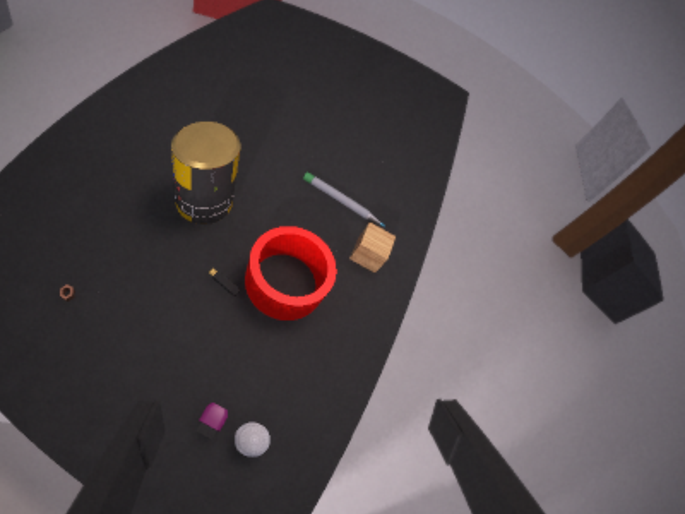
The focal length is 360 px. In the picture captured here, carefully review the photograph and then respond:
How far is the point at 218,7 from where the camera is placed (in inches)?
76.31

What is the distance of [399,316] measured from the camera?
45.4 centimetres

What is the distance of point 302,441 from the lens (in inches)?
13.35

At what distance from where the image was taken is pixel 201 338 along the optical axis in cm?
35.3

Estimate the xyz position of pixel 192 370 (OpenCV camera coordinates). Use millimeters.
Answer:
(-153, 118, 333)

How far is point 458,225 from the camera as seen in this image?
5.554 feet

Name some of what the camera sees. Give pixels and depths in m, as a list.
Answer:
- plug (211, 420): 0.306 m
- ball (252, 439): 0.292 m
- block (372, 247): 0.440 m
- marker (341, 197): 0.500 m
- can (204, 170): 0.334 m

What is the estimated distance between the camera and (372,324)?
0.434 meters

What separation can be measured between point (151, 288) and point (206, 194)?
0.123 metres

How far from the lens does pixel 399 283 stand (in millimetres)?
478

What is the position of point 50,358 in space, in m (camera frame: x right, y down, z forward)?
(-0.305, 0.104, 0.277)

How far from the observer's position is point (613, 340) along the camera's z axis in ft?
6.067

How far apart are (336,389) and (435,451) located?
3.223 ft

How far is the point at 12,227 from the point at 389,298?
20.09 inches
